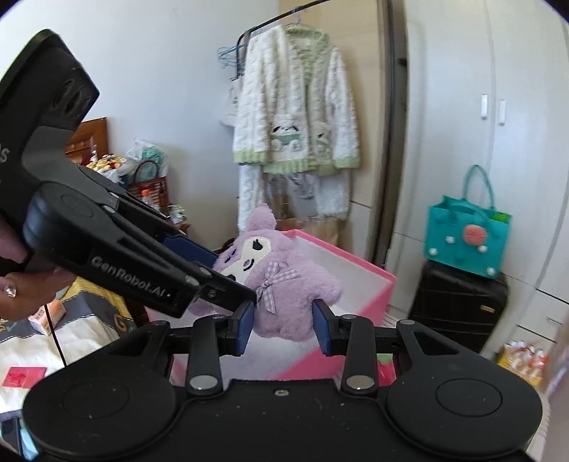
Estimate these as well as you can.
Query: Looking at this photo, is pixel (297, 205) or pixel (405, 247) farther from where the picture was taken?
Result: Pixel (297, 205)
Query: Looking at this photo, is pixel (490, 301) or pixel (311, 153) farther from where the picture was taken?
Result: Pixel (311, 153)
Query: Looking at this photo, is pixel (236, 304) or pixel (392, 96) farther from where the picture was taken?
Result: Pixel (392, 96)
